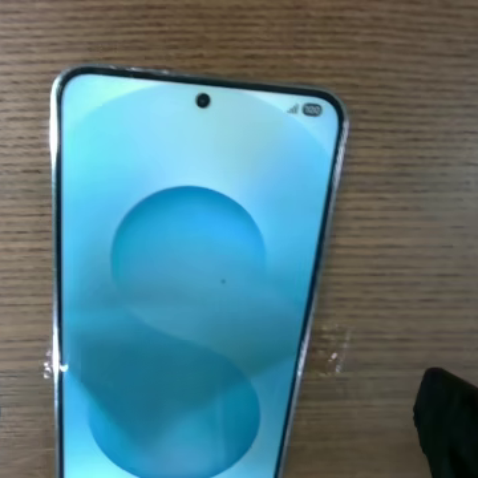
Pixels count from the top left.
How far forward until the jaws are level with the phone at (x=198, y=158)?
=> 0.036 m.
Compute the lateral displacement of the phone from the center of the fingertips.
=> 0.002 m left.
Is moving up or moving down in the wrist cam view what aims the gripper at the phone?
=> Up.
